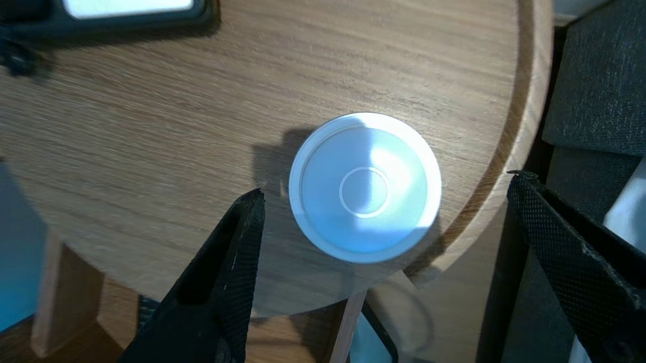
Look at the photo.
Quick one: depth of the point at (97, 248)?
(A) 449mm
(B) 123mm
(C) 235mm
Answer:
C
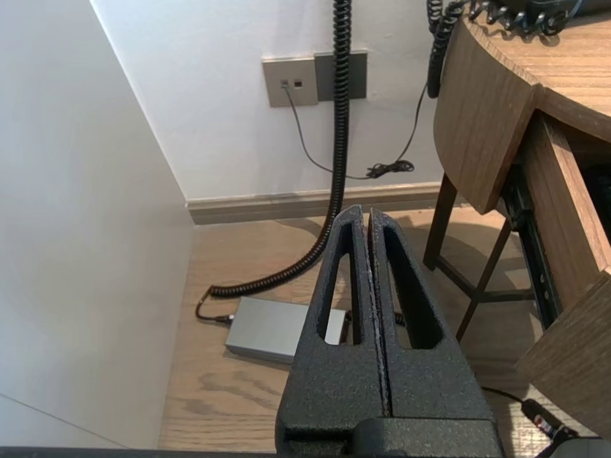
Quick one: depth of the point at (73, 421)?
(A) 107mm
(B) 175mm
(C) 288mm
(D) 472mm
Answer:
D
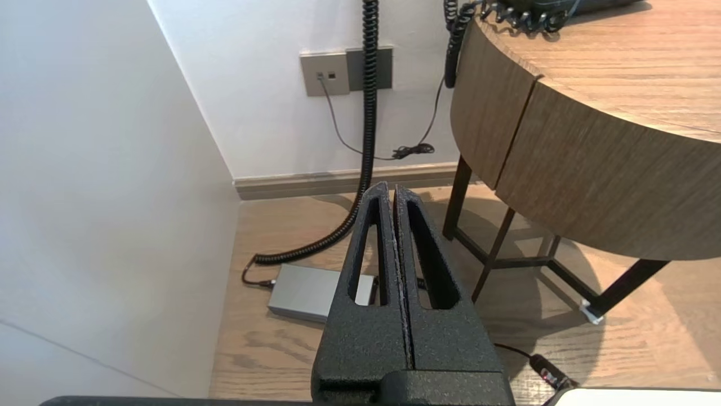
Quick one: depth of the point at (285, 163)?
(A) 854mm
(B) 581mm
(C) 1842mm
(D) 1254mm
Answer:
A
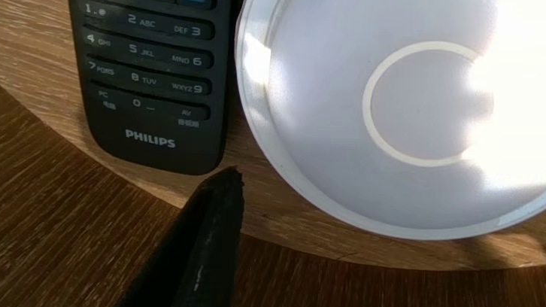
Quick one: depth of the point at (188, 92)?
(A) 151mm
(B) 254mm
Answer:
A
